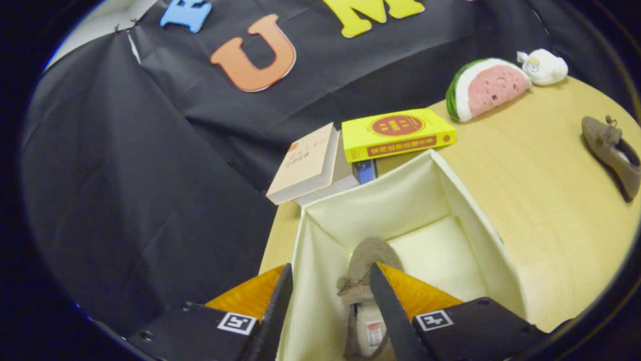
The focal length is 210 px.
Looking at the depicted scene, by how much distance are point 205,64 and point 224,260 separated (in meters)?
0.961

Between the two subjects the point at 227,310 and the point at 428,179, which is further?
the point at 428,179

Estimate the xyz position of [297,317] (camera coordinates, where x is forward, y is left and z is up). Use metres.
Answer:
(0.161, 0.026, -0.150)

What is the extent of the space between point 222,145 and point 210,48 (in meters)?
0.524

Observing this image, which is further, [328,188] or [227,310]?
[328,188]

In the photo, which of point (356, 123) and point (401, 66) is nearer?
point (356, 123)

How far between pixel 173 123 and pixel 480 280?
1109 mm

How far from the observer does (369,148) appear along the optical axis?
0.449 metres

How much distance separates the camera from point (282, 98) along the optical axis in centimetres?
76.0

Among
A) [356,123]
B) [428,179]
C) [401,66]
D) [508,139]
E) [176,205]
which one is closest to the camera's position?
[428,179]

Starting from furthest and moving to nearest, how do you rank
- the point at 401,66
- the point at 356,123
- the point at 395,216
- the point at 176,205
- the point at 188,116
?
the point at 188,116, the point at 176,205, the point at 401,66, the point at 356,123, the point at 395,216

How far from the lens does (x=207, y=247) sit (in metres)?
0.741

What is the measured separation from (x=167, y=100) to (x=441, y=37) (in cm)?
119.7

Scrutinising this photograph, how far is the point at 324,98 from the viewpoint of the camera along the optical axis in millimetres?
742

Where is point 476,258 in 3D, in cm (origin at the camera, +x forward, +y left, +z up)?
(19.9, -19.7, -11.9)

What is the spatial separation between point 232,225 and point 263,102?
0.615 m

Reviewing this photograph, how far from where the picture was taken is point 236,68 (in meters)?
0.689

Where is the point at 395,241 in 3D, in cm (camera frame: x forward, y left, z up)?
(31.3, -11.9, -11.4)

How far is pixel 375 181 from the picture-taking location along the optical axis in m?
0.248

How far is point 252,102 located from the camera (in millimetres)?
780

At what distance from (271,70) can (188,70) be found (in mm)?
434

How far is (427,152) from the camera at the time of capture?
0.220m

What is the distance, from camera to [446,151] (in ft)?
1.386
